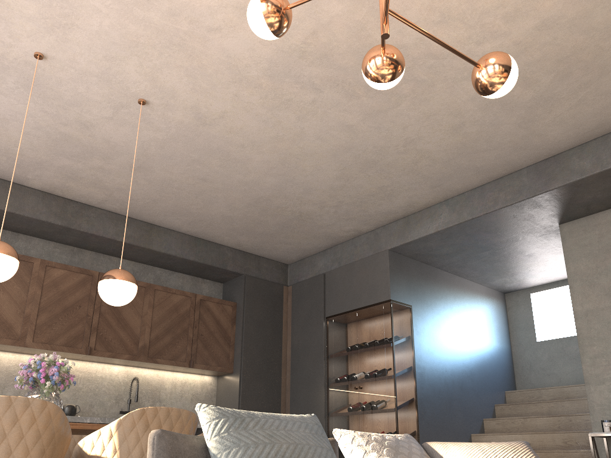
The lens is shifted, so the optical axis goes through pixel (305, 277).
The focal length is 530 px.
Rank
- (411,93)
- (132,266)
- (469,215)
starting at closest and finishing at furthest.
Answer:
1. (411,93)
2. (469,215)
3. (132,266)

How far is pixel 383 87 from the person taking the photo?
7.65 feet

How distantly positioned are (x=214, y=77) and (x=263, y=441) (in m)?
2.71

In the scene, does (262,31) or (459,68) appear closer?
(262,31)

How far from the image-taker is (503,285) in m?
6.83

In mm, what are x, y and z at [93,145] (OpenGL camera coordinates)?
(-1762, 1093, -4378)

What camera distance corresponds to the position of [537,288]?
6849 millimetres

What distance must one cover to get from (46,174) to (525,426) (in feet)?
18.0

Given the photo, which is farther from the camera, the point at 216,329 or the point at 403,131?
the point at 216,329

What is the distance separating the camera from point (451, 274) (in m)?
6.41

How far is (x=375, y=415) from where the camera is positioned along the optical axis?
534cm

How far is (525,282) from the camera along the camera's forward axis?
265 inches

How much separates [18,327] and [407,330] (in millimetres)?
3783

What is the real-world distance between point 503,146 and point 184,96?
8.44 feet

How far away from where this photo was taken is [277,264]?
6898mm

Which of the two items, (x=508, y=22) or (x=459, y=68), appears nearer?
(x=508, y=22)

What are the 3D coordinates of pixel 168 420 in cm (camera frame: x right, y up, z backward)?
(-64, -68, -248)

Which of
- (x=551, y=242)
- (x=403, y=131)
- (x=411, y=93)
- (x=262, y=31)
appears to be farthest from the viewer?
(x=551, y=242)

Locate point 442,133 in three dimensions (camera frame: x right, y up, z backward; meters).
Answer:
(1.08, 1.14, -4.17)

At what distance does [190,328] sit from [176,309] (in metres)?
0.27

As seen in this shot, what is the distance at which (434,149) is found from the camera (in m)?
4.39

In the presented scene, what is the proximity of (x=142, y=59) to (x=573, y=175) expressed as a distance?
3.41 meters

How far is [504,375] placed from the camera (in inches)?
262
